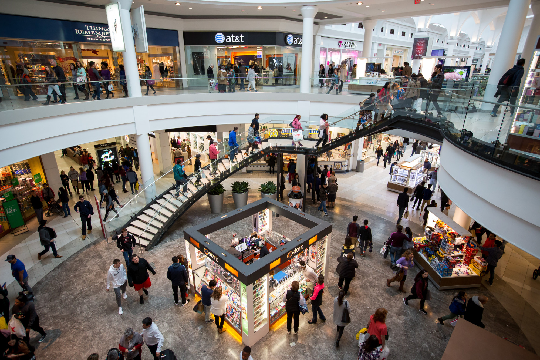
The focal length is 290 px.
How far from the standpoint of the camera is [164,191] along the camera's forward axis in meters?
12.1

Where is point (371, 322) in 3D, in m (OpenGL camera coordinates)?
(1.99, -2.81, -5.68)

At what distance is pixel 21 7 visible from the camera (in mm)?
12156

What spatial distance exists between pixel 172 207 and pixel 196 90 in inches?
257

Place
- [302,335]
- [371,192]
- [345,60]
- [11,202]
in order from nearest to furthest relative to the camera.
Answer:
[302,335]
[11,202]
[371,192]
[345,60]

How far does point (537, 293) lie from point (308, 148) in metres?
8.72

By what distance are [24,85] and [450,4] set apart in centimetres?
1851

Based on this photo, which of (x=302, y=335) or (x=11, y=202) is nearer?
(x=302, y=335)

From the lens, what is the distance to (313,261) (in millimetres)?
7832

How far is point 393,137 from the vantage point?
24.5m

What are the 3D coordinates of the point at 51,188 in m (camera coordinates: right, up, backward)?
(-10.21, -0.42, -13.48)

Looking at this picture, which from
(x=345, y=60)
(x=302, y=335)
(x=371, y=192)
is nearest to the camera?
(x=302, y=335)

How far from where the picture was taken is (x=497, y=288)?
835cm

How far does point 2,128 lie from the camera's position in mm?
8539

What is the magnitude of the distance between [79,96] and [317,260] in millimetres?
10419

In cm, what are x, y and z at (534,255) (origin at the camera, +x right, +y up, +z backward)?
(446, -127, -487)

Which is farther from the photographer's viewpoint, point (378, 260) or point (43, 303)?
point (378, 260)

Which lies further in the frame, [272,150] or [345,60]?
[345,60]

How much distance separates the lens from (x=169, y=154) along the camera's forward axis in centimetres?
1802

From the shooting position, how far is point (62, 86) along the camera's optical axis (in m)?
10.3

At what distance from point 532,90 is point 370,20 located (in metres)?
14.3

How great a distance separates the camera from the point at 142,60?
1898 cm

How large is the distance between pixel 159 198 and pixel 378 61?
30.3 m
